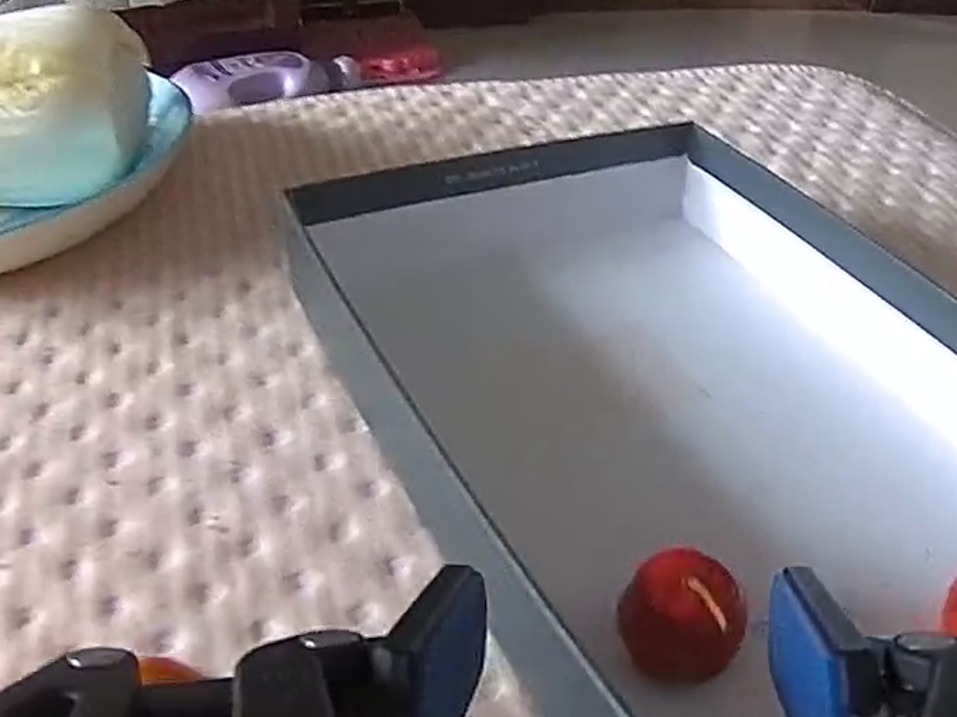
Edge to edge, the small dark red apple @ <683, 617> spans 29 mm.
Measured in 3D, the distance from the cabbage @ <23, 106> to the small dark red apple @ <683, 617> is 322 mm.
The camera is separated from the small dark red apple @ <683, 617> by 225 mm.
